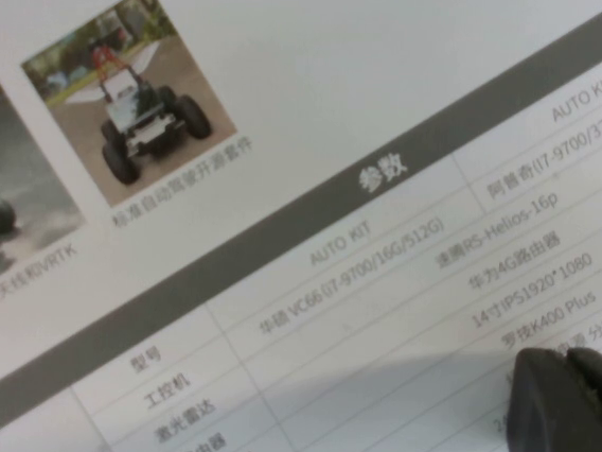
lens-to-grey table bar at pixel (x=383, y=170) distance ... 11 cm
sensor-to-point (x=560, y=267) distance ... 11 cm
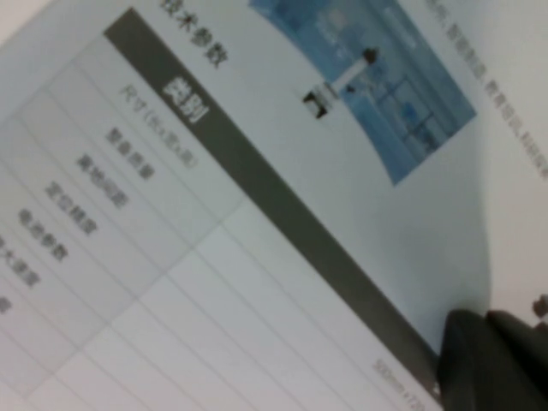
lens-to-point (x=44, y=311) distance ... 11 cm
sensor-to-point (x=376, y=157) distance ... 11 cm
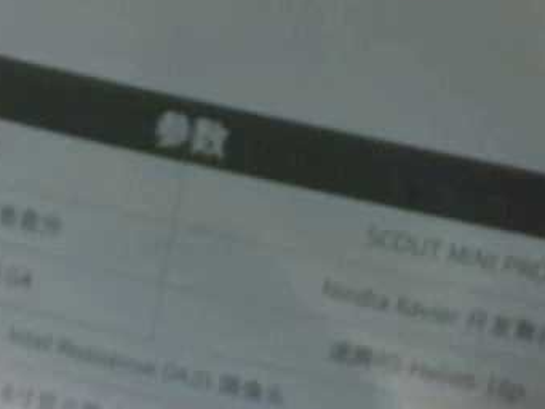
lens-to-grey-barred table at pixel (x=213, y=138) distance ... 14 cm
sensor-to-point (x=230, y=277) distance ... 14 cm
